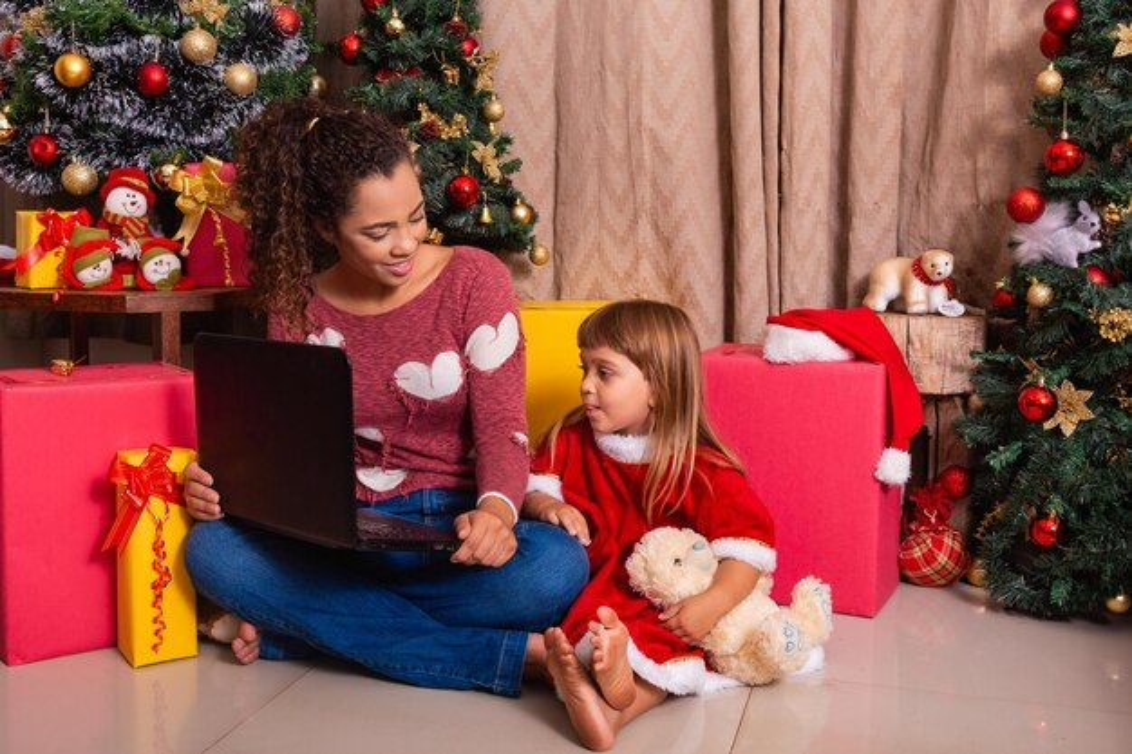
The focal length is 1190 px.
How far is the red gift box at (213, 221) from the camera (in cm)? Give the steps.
Endpoints: (205, 156), (227, 287)
True size ≈ 24.9 cm
Size in the image = √((227 − 205)² + (287 − 156)²) = 133 px
Depth = focal length × true size ÷ size in the image = 1190 × 24.9 ÷ 133 = 222.8 cm
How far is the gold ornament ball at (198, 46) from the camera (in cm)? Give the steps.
Endpoints: (178, 46), (217, 46)
True size ≈ 7.0 cm
Size in the image = 217 − 178 = 39 px
Depth = focal length × true size ÷ size in the image = 1190 × 7.0 ÷ 39 = 213.6 cm
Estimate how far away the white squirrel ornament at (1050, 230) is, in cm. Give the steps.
Endpoints: (1009, 242), (1101, 242)
True size ≈ 14.5 cm
Size in the image = 1101 − 1009 = 92 px
Depth = focal length × true size ÷ size in the image = 1190 × 14.5 ÷ 92 = 187.6 cm
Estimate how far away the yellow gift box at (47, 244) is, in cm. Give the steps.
Endpoints: (50, 209), (49, 289)
True size ≈ 14.7 cm
Size in the image = √((50 − 49)² + (289 − 209)²) = 80 px
Depth = focal length × true size ÷ size in the image = 1190 × 14.7 ÷ 80 = 218.7 cm
